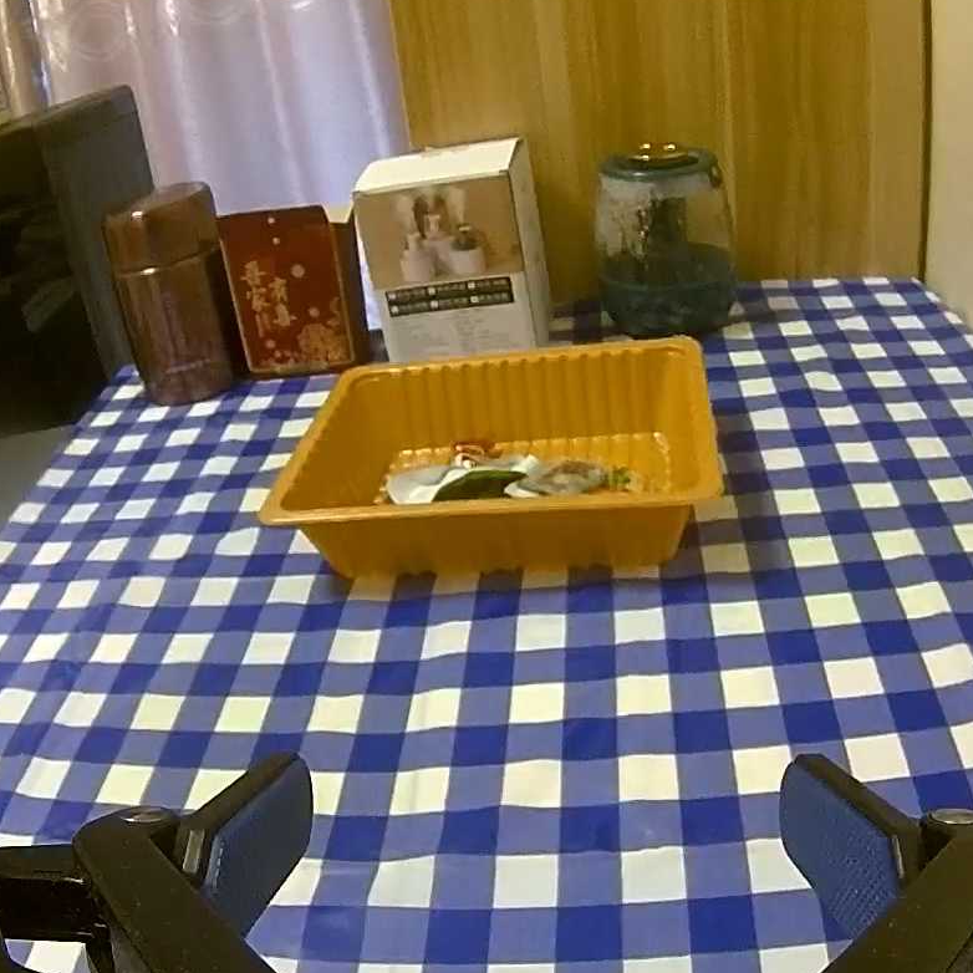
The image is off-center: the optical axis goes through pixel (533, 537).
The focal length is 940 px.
Prompt: With axes x right, y up, z backward, give the vector in centimetres that goes from the camera to the brown canister.
Response: -34.6, 28.0, -76.6

Prompt: Determine the 3D coordinates of the red packet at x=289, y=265 in the camera frame, defined as x right, y up, z backward, and express them in centimetres.
Response: -23.1, 25.1, -79.1

